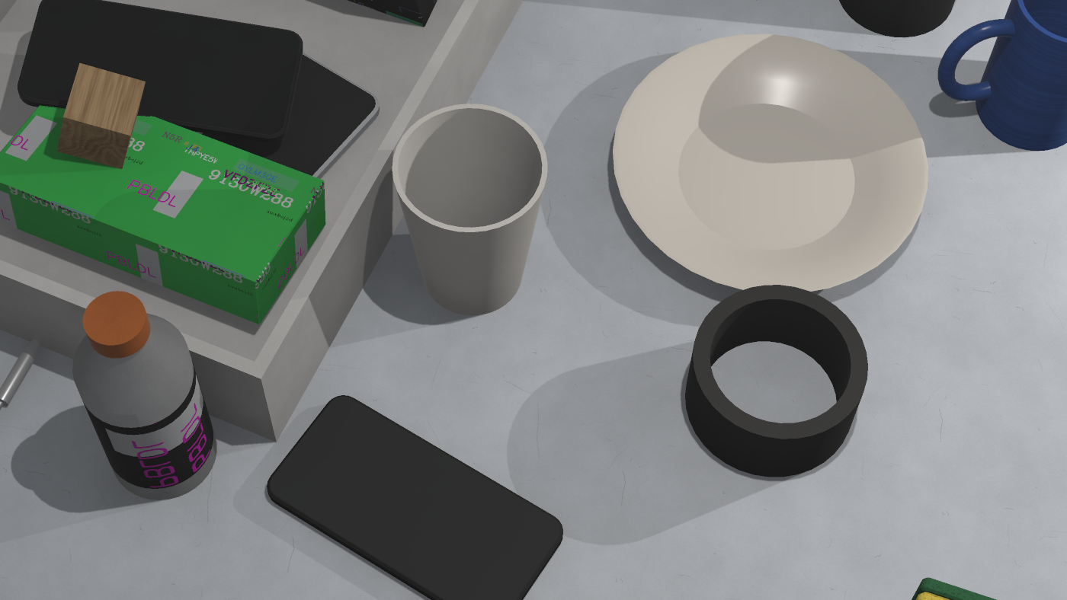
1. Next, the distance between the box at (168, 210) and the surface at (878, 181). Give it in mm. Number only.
416
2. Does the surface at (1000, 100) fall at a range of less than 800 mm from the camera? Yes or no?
no
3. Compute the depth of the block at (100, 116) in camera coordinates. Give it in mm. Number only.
1001
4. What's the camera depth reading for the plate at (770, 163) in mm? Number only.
1098
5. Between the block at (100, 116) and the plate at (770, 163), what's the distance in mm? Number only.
394
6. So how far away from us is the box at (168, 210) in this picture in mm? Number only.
1016
